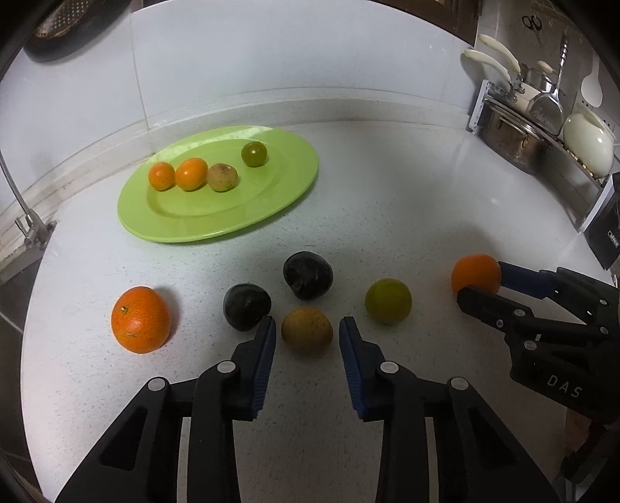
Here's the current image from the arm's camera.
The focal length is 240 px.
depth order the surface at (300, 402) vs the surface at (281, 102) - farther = The surface at (281, 102).
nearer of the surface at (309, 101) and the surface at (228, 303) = The surface at (228, 303).
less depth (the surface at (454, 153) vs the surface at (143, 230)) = The surface at (143, 230).
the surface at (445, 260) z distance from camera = 0.176 metres.
